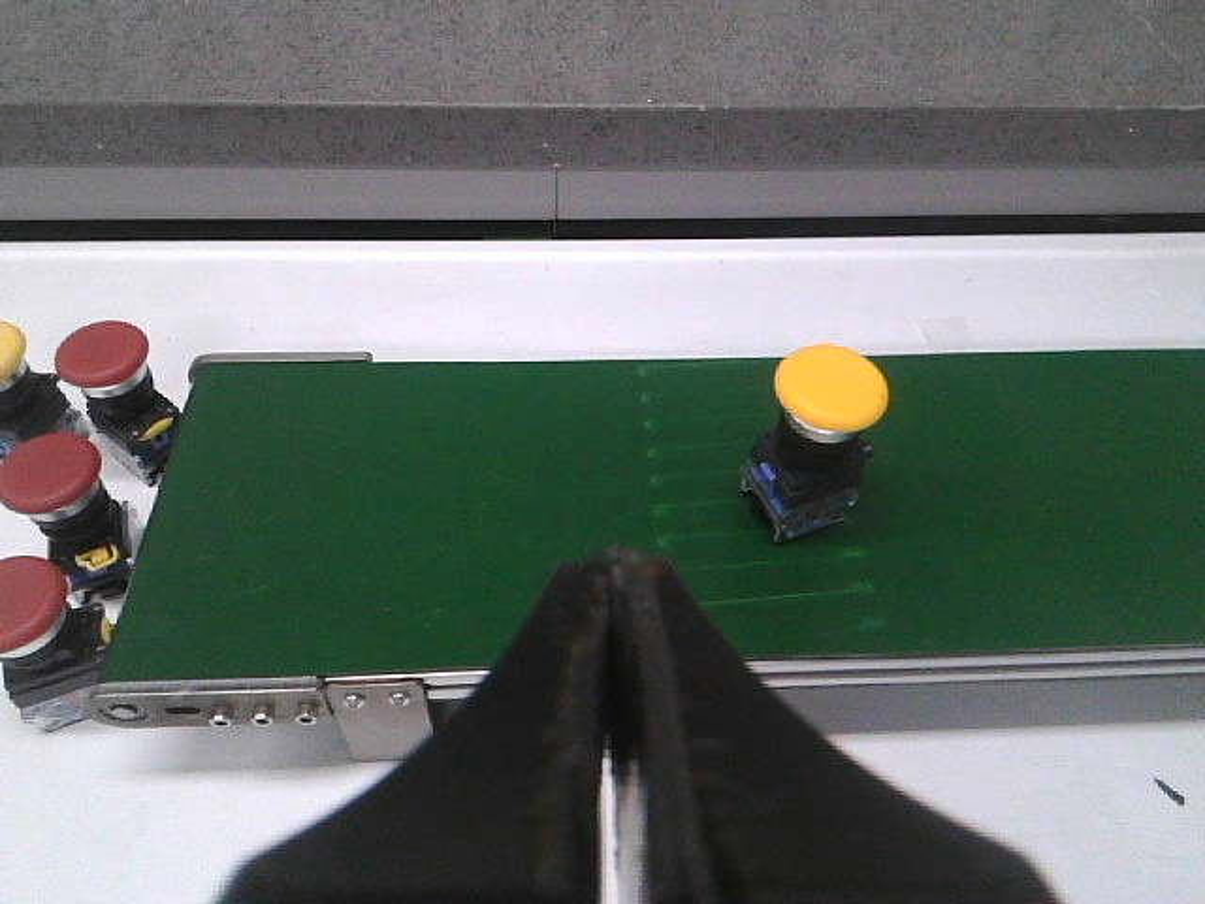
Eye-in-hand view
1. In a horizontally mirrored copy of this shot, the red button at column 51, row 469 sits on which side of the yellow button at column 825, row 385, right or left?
right
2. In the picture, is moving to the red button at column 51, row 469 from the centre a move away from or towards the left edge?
towards
